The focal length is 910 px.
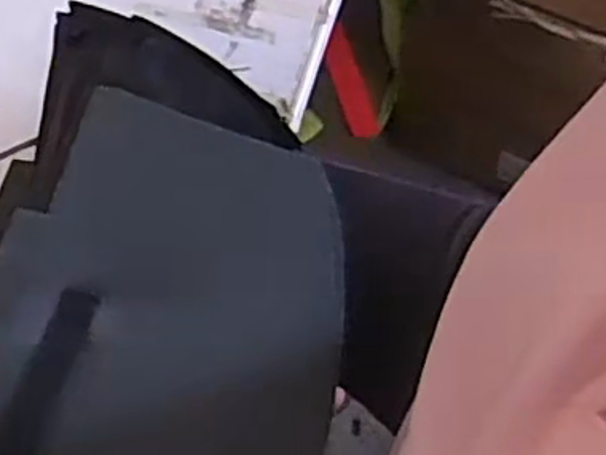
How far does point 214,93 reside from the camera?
53.0cm

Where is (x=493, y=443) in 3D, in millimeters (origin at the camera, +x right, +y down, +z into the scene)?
(73, 82, 342)

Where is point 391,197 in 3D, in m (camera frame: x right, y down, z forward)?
(0.067, -0.023, 0.681)

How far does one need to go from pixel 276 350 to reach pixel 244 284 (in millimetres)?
41

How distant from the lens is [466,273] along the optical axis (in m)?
0.374

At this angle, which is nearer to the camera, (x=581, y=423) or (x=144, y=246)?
(x=581, y=423)

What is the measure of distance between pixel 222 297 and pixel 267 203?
0.059 metres

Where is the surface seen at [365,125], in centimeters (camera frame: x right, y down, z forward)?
(8.5, -13.7, 122.0)

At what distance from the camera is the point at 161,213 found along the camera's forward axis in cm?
51.7

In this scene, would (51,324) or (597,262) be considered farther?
(51,324)

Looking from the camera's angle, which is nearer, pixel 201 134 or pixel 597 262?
pixel 597 262

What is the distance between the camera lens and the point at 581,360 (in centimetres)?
30.0

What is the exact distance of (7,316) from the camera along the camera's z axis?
49.9 centimetres

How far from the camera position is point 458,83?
108.4 centimetres

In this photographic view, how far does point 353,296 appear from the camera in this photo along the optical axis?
643 mm

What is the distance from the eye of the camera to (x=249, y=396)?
499 mm

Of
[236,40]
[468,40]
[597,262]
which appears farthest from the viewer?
[468,40]

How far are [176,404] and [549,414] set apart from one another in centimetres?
24.0

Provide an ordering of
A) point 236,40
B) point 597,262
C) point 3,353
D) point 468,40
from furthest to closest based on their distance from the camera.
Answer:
1. point 468,40
2. point 236,40
3. point 3,353
4. point 597,262

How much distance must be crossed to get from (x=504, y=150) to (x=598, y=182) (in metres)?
0.866

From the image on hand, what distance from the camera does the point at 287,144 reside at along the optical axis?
535mm

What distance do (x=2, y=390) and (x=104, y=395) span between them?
2.08 inches

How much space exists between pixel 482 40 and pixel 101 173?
0.580 meters
